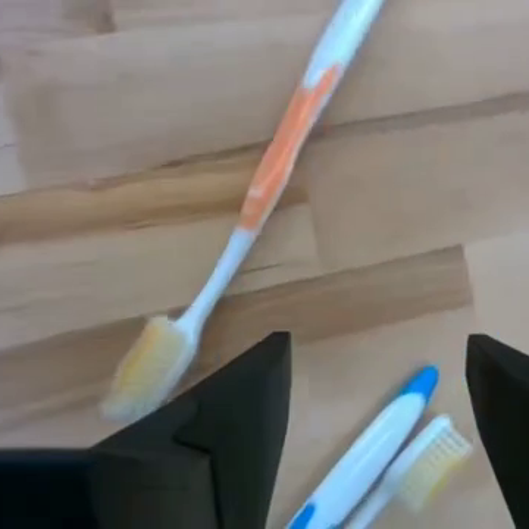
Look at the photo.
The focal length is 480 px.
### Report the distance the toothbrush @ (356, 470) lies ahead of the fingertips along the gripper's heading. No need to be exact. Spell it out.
Three centimetres

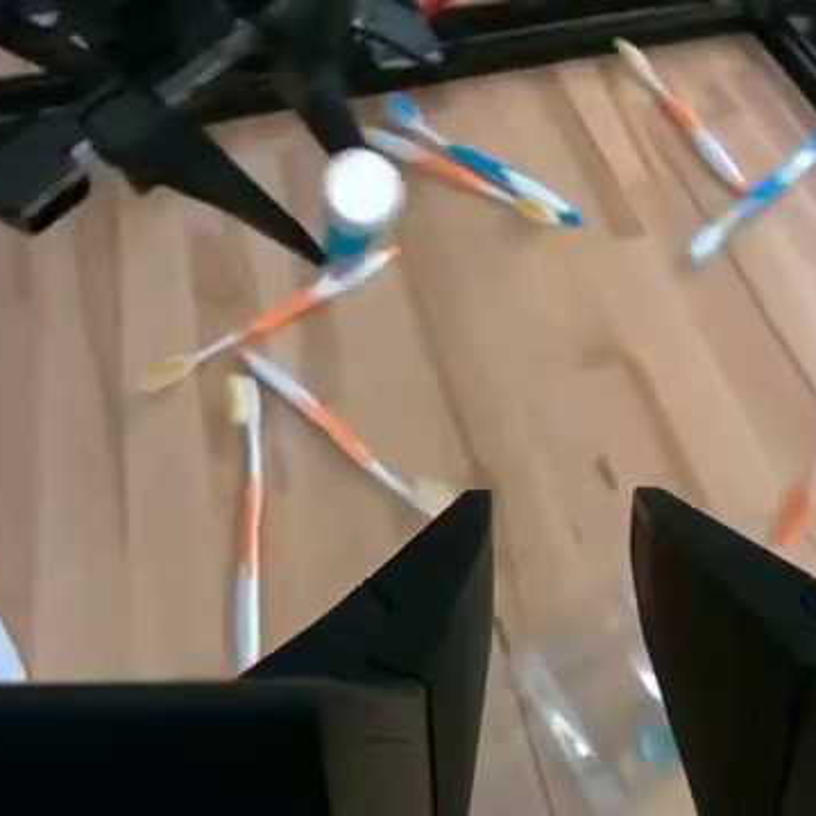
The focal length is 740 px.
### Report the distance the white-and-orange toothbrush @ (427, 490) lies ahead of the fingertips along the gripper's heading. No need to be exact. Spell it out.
Twenty-six centimetres

